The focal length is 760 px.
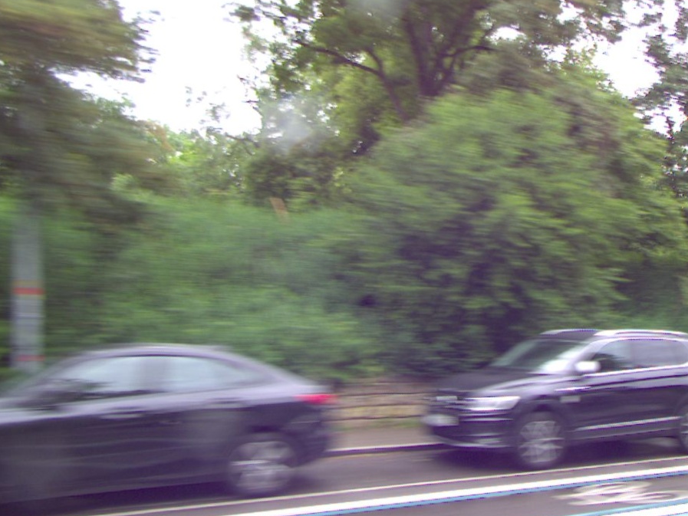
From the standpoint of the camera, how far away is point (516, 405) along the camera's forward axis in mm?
8610

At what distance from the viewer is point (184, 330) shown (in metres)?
11.2

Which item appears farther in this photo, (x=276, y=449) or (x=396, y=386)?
(x=396, y=386)

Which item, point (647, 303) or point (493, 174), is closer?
point (493, 174)

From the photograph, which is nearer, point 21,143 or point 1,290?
point 21,143

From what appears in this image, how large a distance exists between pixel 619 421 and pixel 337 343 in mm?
4522

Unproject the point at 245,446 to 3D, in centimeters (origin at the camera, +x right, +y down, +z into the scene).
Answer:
(-94, 174, 728)

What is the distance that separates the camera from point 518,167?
489 inches

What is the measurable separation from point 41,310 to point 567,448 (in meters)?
7.79

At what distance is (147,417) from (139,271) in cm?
483

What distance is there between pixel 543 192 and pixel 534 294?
5.34 feet

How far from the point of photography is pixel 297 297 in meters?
14.1

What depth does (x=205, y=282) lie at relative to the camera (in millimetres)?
13418

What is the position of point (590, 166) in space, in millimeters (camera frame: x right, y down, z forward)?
(4924, -1760, 14790)

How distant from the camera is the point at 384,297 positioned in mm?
12718

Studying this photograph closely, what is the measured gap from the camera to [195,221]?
15136 millimetres

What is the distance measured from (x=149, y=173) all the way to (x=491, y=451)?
18.7 feet

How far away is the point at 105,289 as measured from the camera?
11799 millimetres

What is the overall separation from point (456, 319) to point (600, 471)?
497 cm

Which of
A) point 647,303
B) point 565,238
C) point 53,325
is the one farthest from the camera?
point 647,303

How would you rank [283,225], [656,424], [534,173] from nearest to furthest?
[656,424] → [534,173] → [283,225]

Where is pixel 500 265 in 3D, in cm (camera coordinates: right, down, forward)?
(252, 11, 1191)

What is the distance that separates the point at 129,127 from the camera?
10.9 meters
